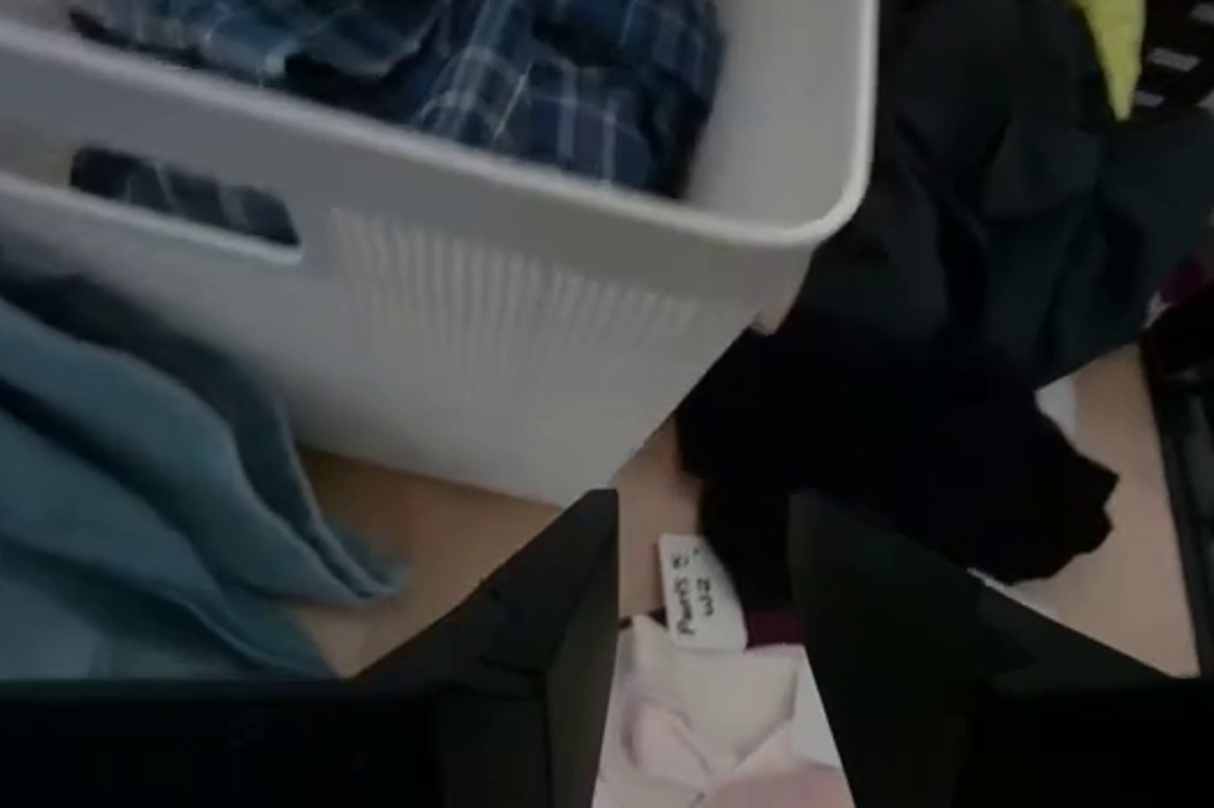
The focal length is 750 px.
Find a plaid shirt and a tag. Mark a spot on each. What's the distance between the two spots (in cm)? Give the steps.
Plaid shirt: pixel (550, 70), depth ~ 28.2 cm
Tag: pixel (705, 622), depth ~ 31.1 cm
Difference across the image ~ 22.6 cm
Depth difference = 31.1 - 28.2 = 2.9 cm
Distance = sqrt(difference across the image**2 + depth difference**2) = sqrt(22.6**2 + 2.9**2) = 22.8 cm
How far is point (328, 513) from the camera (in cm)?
30.3
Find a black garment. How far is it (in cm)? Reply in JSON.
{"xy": [1032, 220], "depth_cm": 35.6}
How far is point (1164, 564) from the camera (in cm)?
37.2
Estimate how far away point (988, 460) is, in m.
0.313
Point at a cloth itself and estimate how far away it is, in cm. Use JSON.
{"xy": [114, 534], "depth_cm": 22.6}
